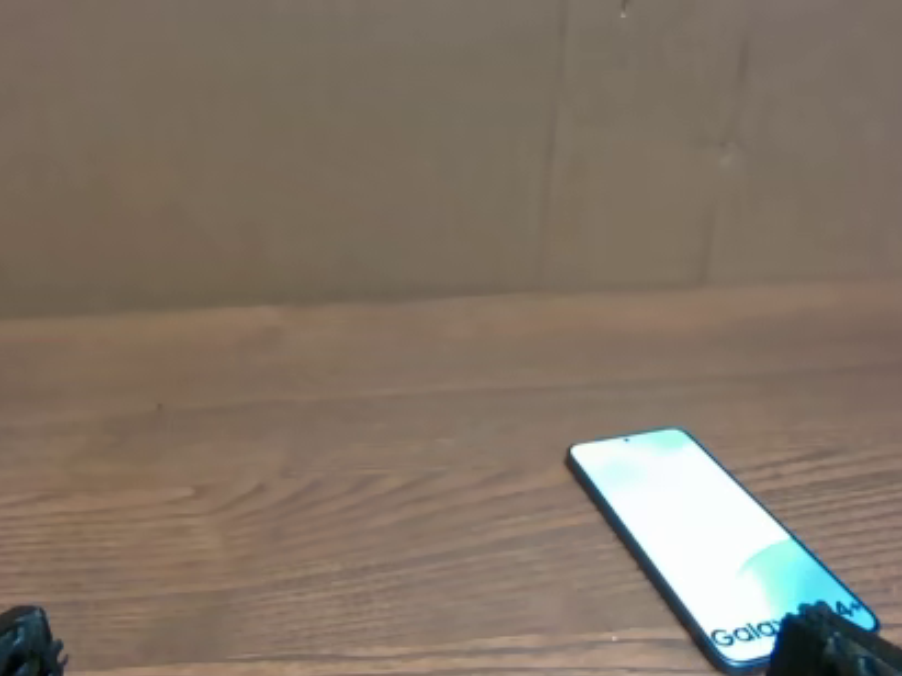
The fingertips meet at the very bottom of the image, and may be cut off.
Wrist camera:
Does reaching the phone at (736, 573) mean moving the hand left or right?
right
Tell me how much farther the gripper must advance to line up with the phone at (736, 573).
18.0 centimeters
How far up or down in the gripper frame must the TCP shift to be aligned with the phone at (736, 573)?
13.9 centimeters down
